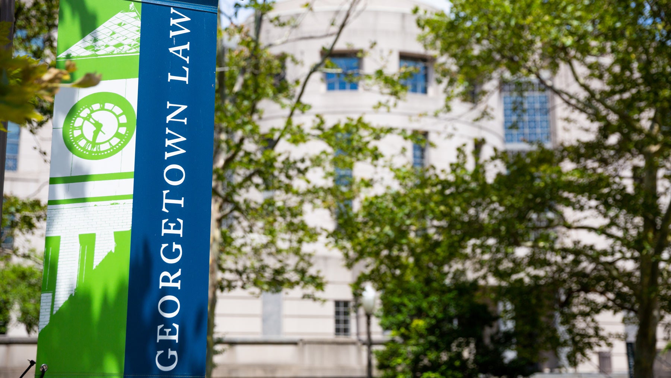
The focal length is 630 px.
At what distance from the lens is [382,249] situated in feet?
51.6

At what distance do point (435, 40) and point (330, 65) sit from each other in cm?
426

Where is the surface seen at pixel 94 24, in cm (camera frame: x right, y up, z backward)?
(-180, 122, -472)

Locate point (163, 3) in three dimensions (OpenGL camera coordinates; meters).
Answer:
(-1.31, 1.41, -4.83)

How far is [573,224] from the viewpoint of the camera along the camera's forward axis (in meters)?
16.1

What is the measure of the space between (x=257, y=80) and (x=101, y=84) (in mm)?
10602

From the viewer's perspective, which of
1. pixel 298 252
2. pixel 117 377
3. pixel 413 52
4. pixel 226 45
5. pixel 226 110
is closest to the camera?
pixel 117 377

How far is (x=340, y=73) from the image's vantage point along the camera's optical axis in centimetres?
1560

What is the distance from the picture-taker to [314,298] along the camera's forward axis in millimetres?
16922

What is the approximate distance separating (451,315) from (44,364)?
636 inches

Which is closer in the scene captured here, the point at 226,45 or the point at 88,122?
the point at 88,122

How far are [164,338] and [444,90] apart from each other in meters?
14.2

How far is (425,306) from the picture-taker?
1883 cm

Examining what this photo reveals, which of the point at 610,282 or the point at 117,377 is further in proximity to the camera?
the point at 610,282

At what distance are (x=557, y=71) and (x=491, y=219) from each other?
5.25 metres

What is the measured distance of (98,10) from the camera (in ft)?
15.6

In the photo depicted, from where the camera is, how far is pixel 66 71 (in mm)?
3471

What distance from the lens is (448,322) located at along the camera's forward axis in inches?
757

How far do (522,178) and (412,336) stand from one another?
6.26 metres

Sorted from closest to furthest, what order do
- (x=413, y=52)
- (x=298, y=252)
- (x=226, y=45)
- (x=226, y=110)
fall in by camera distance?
1. (x=226, y=110)
2. (x=298, y=252)
3. (x=226, y=45)
4. (x=413, y=52)

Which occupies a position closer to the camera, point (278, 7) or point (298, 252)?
point (298, 252)

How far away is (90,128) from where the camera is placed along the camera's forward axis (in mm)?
4598

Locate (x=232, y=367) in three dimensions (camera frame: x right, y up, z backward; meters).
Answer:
(-3.62, -6.26, -22.20)
